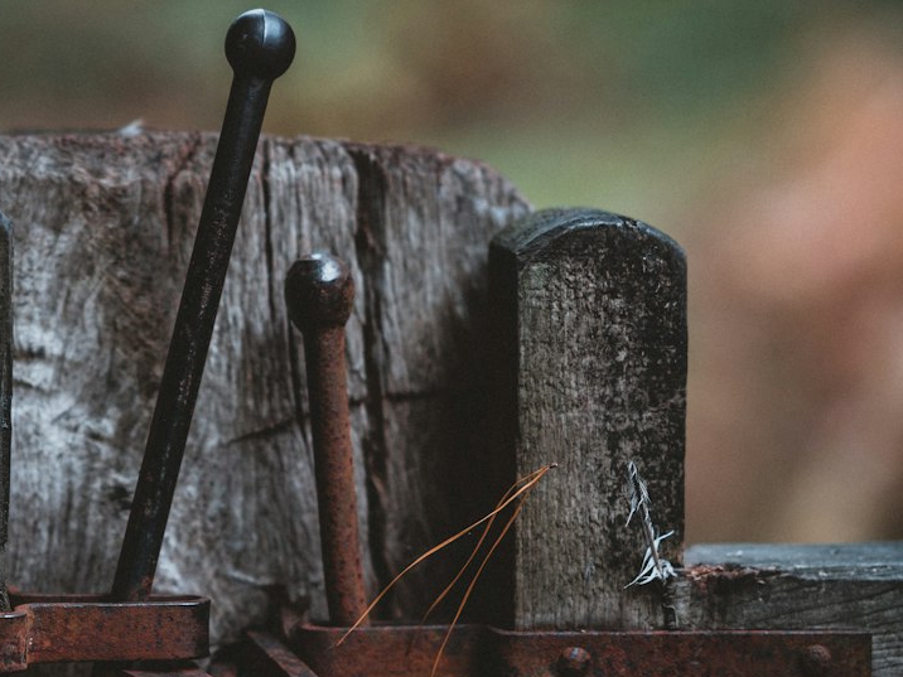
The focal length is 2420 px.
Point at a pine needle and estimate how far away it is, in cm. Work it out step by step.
Location: (479, 542)
Edges: (343, 641), (551, 467)
Size in pixels = √((551 − 343)² + (641 − 467)²) = 271 px
True size ≈ 10.9 cm
Distance from the camera = focal length × true size / size in pixels = 2420 × 10.9 / 271 = 97.3 cm
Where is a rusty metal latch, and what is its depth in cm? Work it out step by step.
Location: (593, 662)
Edges: (298, 651), (872, 662)
Size in pixels = √((872 − 298)² + (662 − 651)²) = 574 px
True size ≈ 23.0 cm
Distance from the camera = focal length × true size / size in pixels = 2420 × 23.0 / 574 = 97.0 cm
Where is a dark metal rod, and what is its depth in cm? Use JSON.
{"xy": [157, 492], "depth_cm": 95.2}
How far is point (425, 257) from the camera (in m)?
1.04
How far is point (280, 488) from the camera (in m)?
1.04
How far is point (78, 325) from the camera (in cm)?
103.0
